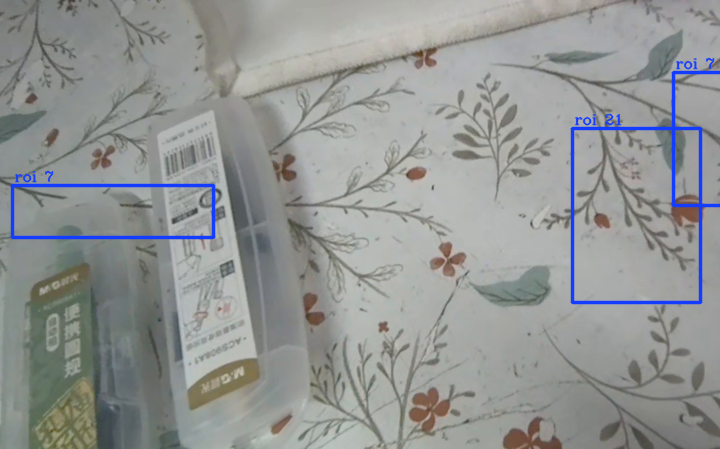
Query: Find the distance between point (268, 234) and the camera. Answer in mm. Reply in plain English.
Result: Looks like 218 mm.
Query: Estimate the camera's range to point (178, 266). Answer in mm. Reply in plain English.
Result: 223 mm or so.
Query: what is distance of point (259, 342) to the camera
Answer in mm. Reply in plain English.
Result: Its depth is about 197 mm.
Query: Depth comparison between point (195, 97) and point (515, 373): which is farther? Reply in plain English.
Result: Point (195, 97) sits farther back.
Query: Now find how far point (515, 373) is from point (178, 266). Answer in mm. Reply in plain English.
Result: It's about 125 mm.
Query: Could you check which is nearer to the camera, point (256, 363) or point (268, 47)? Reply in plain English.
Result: Point (256, 363), by the look of it.
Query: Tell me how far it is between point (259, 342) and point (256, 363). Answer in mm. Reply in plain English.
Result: Straight line: 7 mm.
